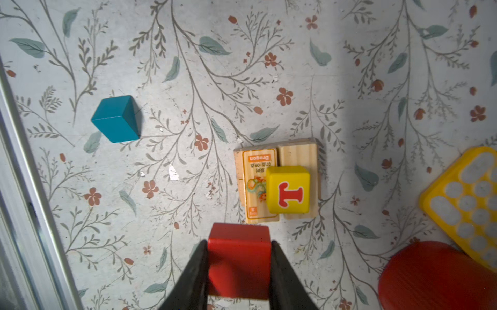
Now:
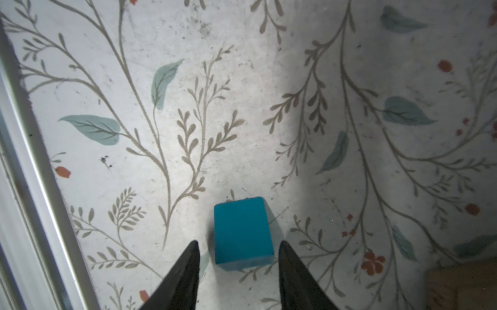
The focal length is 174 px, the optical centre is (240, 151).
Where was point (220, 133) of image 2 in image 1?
[103, 54]
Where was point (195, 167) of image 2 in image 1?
[90, 74]
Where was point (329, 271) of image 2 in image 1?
[175, 146]
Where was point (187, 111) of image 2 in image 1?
[84, 39]
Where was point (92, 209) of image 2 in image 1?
[29, 98]
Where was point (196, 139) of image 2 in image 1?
[89, 57]
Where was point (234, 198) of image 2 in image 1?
[114, 95]
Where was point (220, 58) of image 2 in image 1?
[101, 8]
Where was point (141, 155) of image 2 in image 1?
[58, 65]
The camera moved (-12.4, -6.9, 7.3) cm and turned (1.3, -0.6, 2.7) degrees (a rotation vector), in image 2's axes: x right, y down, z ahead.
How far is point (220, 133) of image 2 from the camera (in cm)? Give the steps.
Match in image 1: (103, 54)
Lens distortion: small, but non-square pixels can throw off triangulation
Estimated depth ≈ 10.0 cm
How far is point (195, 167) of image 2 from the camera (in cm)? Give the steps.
Match in image 1: (90, 74)
Lens distortion: small
With the camera's turn undone = (90, 74) rotated by (-1.3, 0.6, -2.7) degrees = (91, 86)
Parallax in x = 91 - 195 = -104 px
Pixels from centre = 91 - 240 = -149 px
Depth = (focal length · move right - pixels from centre · move ahead) / parallax = (174 · (-12.4) - (-149) · 7.3) / (-104) = (-2157.6 - (-1087.7)) / (-104) = -1069.9 / (-104) = 10.3 cm
